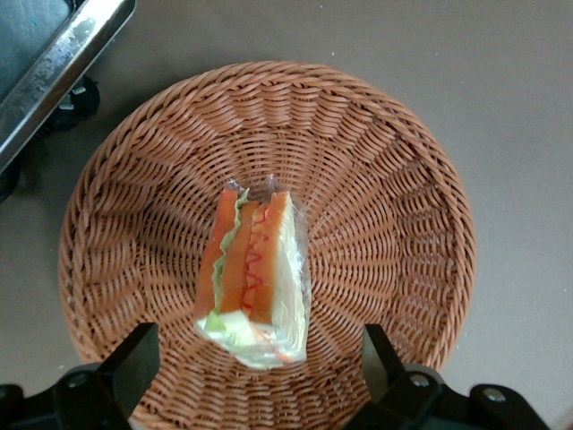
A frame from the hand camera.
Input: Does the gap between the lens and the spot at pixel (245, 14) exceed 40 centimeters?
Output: no
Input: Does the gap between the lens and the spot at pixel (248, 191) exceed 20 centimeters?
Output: yes
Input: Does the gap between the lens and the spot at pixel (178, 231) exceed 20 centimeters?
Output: yes
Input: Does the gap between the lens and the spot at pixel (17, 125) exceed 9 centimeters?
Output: yes
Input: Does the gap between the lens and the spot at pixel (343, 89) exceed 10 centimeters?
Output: yes
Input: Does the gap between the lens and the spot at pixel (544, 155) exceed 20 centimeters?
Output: yes
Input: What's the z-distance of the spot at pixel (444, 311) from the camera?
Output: 26.6 centimeters.
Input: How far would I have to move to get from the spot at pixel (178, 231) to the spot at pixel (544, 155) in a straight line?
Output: I'd say 32.8 centimeters.
